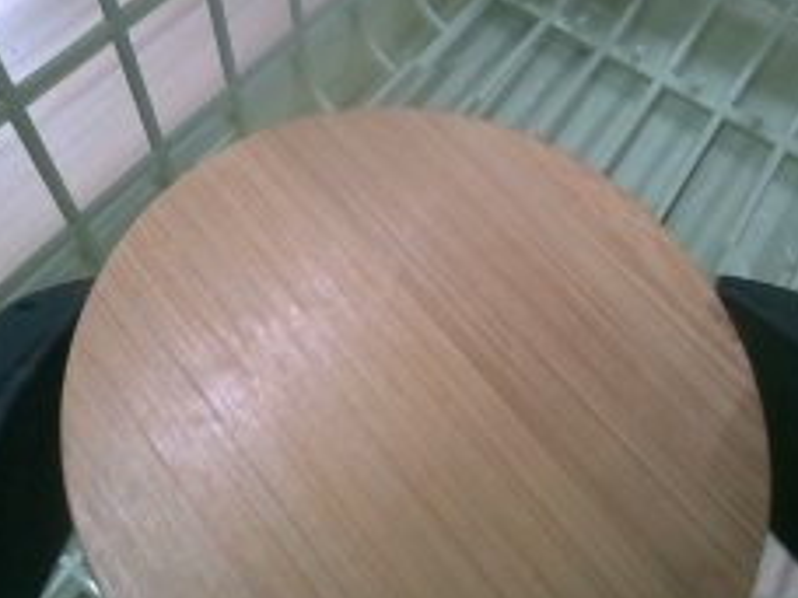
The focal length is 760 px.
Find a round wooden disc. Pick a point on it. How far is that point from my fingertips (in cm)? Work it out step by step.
Where the fingertips would meet: pixel (394, 320), depth ≈ 11.4 cm
Round wooden disc: pixel (414, 435), depth ≈ 6.7 cm
Forward = object depth − fingertip depth = 6.7 − 11.4 = -4.7 cm
Right of the fingertips ≈ -0.2 cm
Down from the fingertips ≈ 0.7 cm
Distance = √(forward² + right² + down²) = √((-4.7)² + (-0.2)² + 0.7²) = 4.8 cm
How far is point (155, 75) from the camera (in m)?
0.30
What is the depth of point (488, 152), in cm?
7.8
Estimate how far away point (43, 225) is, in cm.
26.5
